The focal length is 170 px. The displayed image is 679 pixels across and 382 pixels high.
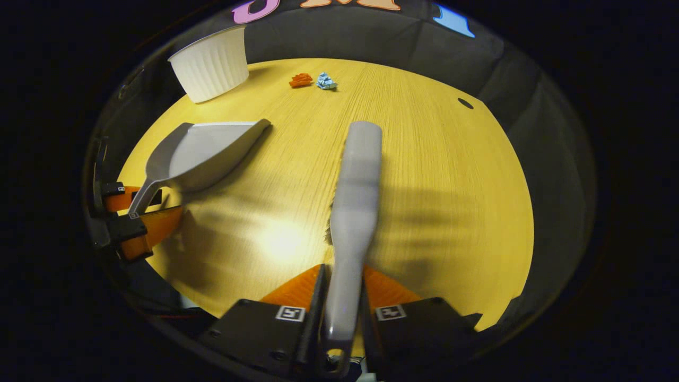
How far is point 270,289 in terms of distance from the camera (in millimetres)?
154

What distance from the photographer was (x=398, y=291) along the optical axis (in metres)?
0.101

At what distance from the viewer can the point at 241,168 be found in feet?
0.730

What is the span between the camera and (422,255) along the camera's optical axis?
177 millimetres

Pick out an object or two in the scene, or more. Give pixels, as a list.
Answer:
- broom (355, 207)

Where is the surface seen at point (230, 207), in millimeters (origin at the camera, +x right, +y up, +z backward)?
(-148, -18, -195)

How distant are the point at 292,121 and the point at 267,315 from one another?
309 mm

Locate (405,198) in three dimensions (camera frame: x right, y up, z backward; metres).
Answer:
(0.084, -0.005, -0.209)

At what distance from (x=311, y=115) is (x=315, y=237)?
24.2cm

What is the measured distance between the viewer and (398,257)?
0.579 ft

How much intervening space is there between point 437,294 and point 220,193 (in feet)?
1.095

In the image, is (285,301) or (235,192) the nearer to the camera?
(285,301)

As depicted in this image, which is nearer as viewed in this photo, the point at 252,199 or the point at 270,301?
the point at 270,301

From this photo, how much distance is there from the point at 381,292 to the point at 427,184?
0.589 feet

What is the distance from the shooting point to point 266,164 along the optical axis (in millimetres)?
226

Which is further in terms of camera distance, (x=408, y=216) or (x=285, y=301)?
(x=408, y=216)

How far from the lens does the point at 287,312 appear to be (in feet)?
0.253

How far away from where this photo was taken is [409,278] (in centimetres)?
16.5
